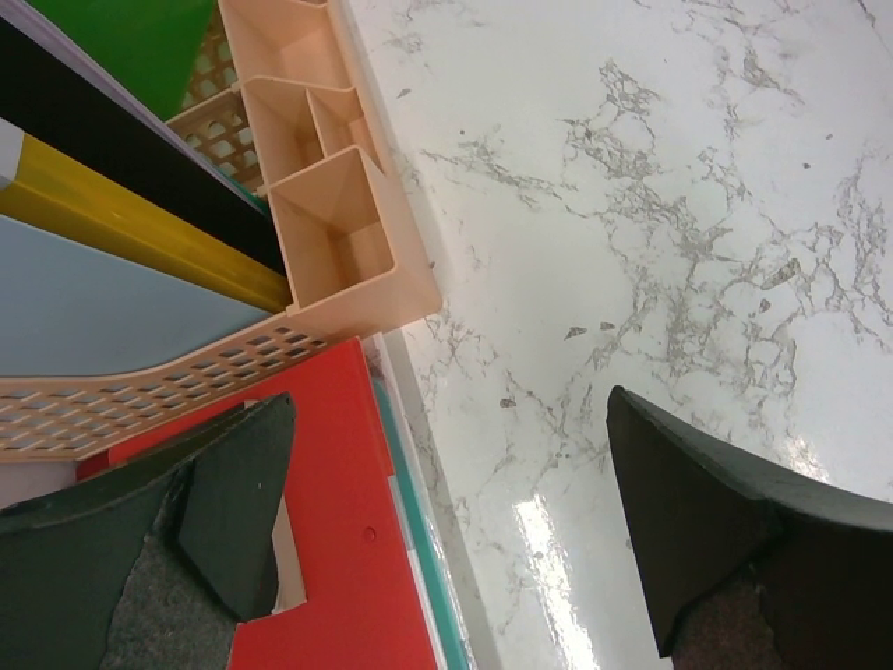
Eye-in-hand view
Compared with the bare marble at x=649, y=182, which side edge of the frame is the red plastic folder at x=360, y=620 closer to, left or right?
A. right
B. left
B.
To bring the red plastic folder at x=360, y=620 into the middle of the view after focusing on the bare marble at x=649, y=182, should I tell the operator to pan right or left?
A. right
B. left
B.
